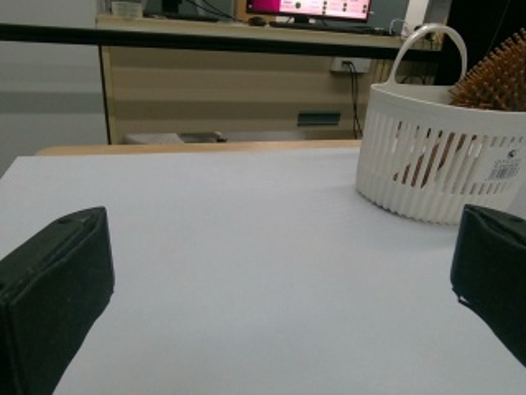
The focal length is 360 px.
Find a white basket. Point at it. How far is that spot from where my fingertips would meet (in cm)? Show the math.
Where the fingertips would meet: pixel (274, 221), depth ≈ 11.4 cm
White basket: pixel (447, 153), depth ≈ 27.8 cm
Ahead = object depth - fingertip depth = 27.8 - 11.4 = 16.4 cm
Right of the fingertips ≈ 15.0 cm
Down from the fingertips ≈ -4.2 cm
Distance = √(ahead² + right² + down²) = √(16.4² + 15.0² + (-4.2)²) = 22.6 cm
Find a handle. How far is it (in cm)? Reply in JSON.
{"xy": [428, 28], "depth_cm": 33.4}
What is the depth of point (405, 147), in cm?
29.3
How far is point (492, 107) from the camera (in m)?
0.316
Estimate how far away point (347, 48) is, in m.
1.173
